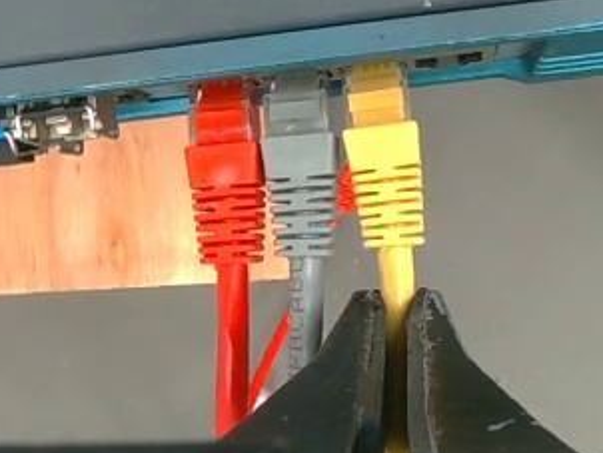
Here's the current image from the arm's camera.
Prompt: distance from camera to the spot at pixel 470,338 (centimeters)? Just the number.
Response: 40.2

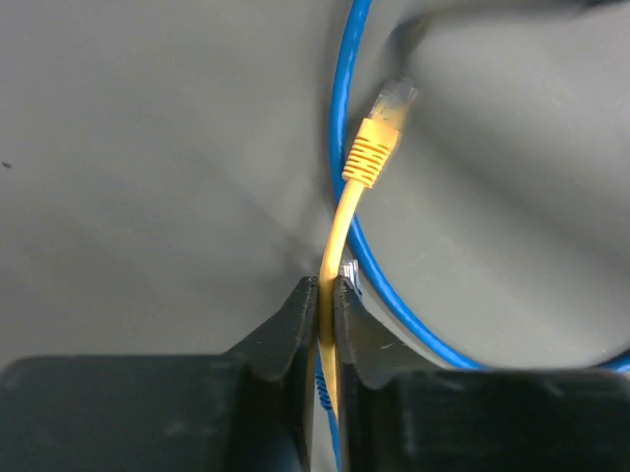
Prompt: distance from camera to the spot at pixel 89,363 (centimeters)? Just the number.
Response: 3.5

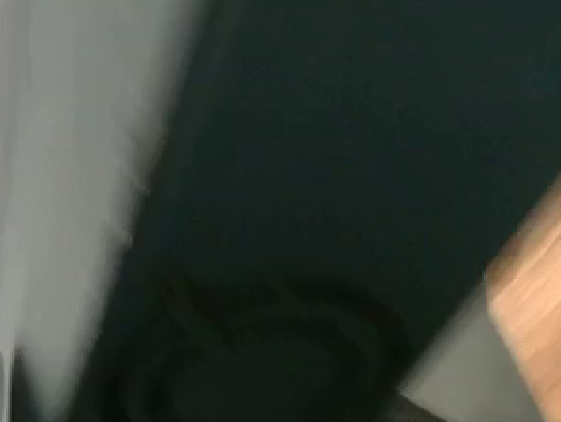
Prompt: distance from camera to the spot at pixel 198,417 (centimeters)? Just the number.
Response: 8.9

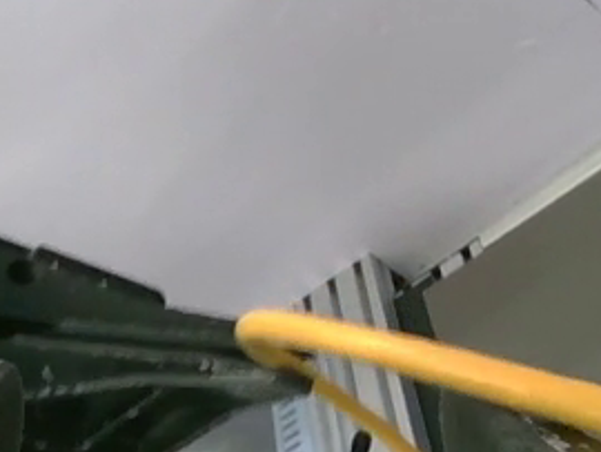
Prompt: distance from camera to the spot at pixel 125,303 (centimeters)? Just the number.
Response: 23.2

